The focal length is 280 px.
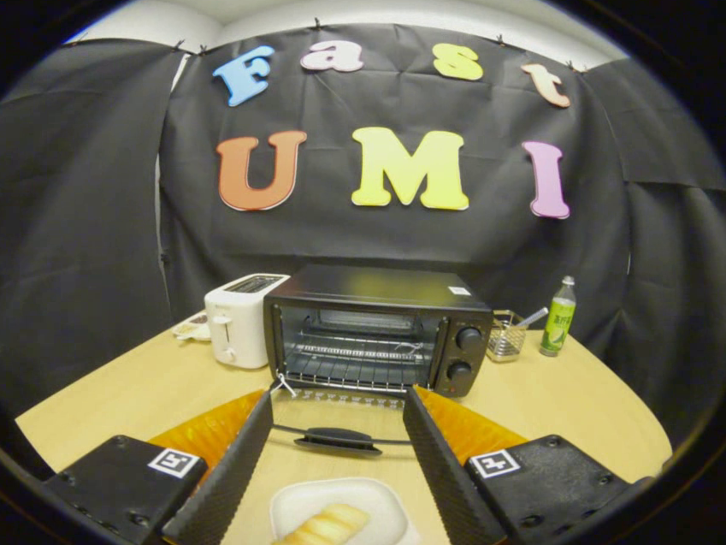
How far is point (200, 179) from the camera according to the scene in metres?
0.775

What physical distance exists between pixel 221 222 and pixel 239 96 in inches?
22.95

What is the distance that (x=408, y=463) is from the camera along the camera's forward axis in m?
0.258

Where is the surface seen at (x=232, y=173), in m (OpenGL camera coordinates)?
(-0.423, 0.385, -0.780)

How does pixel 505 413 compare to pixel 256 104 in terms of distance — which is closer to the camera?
pixel 505 413

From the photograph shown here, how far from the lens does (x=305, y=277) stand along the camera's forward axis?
510 millimetres

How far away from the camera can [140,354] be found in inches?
17.47

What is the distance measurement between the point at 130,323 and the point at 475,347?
3.433 ft

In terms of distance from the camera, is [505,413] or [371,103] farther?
[371,103]

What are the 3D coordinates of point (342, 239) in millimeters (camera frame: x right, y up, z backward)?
(-58, 108, -788)

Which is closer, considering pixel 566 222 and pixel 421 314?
pixel 421 314

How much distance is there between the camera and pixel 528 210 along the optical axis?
2.357ft

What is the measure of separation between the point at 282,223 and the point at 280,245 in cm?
7.5

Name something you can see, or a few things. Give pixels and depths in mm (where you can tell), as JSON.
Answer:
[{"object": "toaster oven", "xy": [377, 328], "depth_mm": 587}, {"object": "white tray", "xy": [386, 508]}, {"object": "ridged bread roll", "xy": [321, 531]}, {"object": "wooden table", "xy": [129, 393], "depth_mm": 304}]

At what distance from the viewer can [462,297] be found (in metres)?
0.403

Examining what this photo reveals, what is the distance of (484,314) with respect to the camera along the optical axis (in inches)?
13.67

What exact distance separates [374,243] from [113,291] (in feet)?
2.940

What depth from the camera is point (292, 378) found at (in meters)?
0.398
